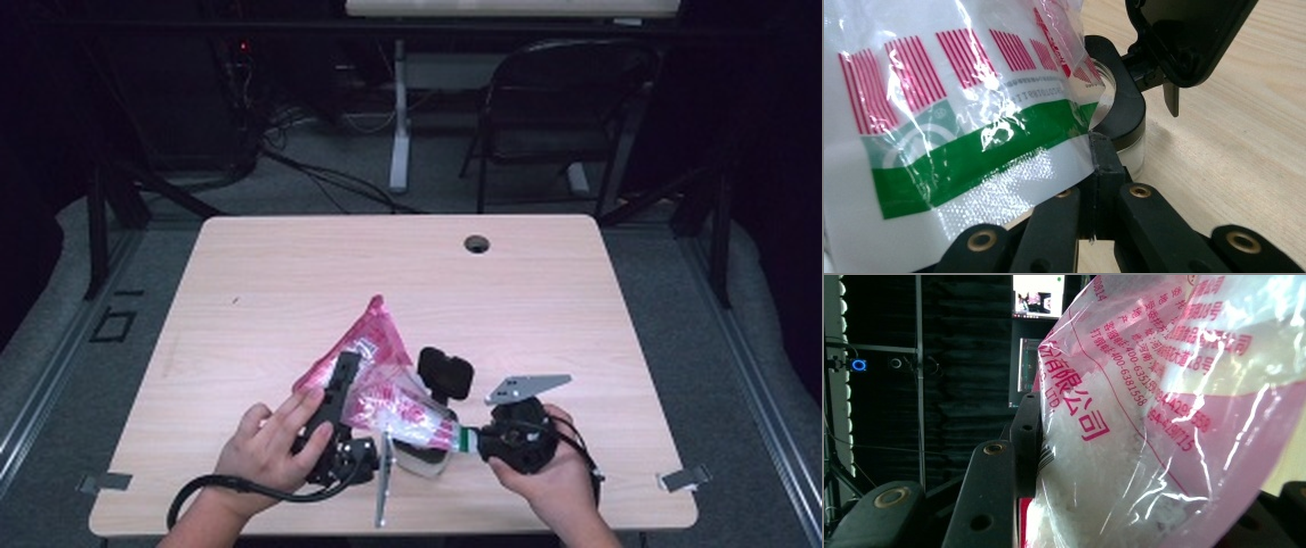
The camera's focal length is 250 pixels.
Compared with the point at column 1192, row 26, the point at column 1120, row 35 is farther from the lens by 165 mm.
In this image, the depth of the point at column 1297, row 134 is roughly 169 mm.
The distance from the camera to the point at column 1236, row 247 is 53 mm.
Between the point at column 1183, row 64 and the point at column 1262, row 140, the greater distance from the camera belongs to the point at column 1262, row 140.
